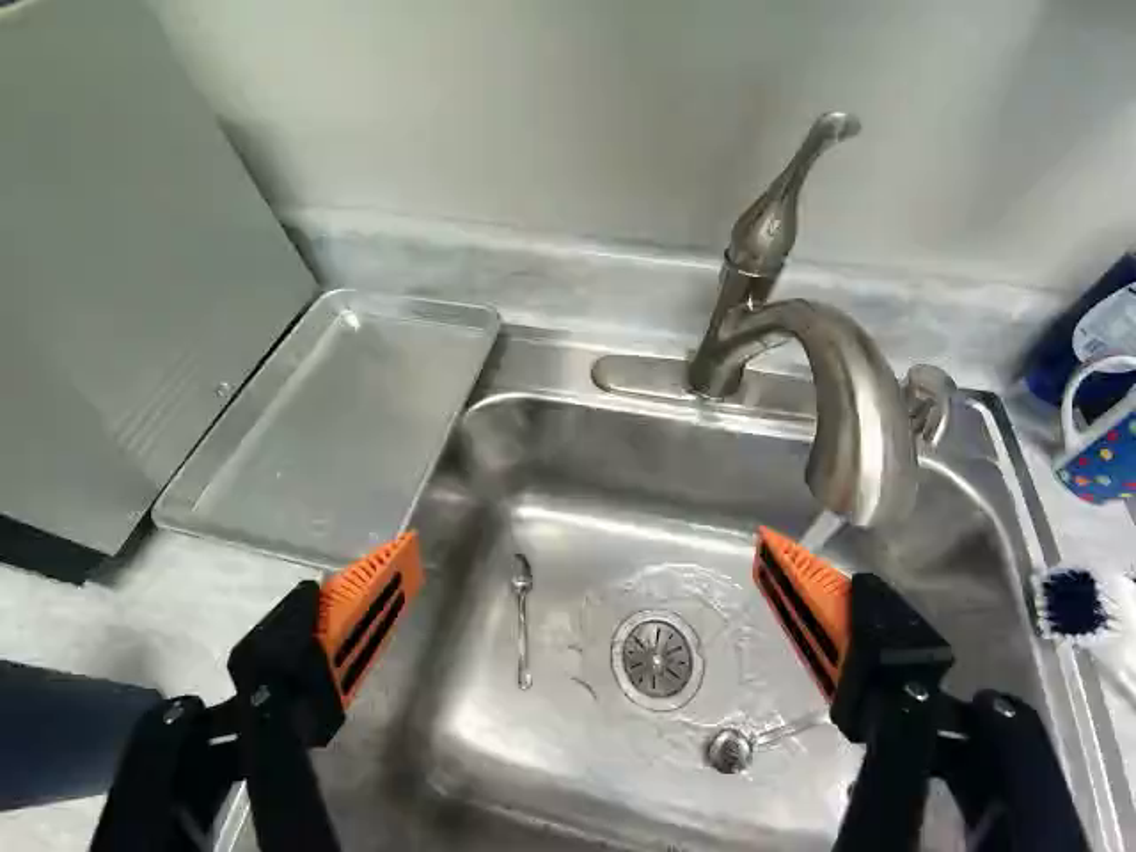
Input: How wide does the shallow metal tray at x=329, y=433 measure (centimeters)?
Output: Just about 32.5 cm.
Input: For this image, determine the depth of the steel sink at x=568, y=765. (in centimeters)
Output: Looks like 46.6 cm.
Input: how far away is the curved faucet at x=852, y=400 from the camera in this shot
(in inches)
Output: Close to 8.3 in.
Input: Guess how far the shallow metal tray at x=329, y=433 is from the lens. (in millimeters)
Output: 444 mm.
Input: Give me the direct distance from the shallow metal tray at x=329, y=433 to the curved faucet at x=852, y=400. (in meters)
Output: Approximately 0.464 m.
